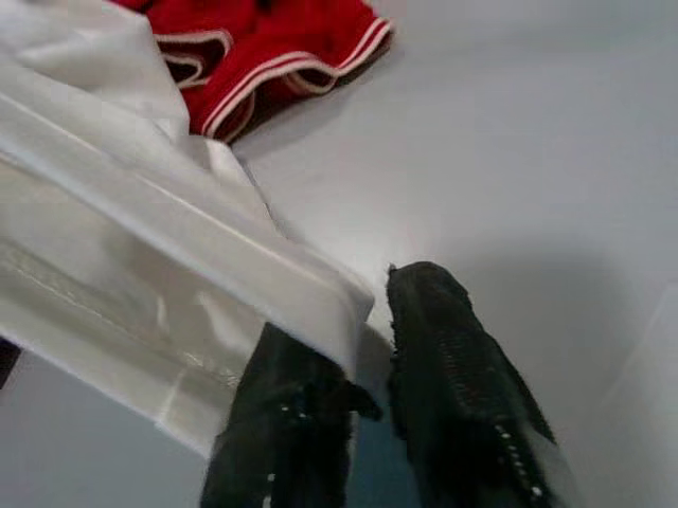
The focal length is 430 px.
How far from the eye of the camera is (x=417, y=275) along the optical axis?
0.09 meters

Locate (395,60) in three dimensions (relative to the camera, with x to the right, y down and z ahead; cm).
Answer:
(2.8, -9.6, 21.2)

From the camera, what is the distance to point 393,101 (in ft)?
0.63

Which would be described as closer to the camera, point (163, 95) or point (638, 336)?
point (638, 336)

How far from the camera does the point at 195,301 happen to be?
10.5 cm

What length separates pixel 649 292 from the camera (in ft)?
0.34

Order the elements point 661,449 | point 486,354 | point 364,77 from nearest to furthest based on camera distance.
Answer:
point 486,354, point 661,449, point 364,77

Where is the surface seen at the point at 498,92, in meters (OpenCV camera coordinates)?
(0.064, -0.064, 0.171)

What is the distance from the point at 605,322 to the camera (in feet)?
0.34

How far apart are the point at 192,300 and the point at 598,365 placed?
0.10m

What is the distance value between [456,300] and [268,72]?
15.1 centimetres

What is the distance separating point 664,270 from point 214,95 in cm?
18.3

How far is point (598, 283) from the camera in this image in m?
0.11

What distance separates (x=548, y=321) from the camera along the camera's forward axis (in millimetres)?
106

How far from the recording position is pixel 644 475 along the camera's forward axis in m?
0.08

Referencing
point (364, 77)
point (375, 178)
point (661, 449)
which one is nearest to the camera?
point (661, 449)

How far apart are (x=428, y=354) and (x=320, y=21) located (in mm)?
199

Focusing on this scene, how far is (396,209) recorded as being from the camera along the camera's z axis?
0.485 feet

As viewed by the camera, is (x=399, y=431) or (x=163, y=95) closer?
(x=399, y=431)

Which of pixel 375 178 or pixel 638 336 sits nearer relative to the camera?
pixel 638 336

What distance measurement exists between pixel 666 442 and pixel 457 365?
58 millimetres

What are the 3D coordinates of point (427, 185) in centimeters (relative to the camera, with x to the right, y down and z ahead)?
(3.1, -2.3, 15.0)

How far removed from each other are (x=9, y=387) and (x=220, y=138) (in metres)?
0.13
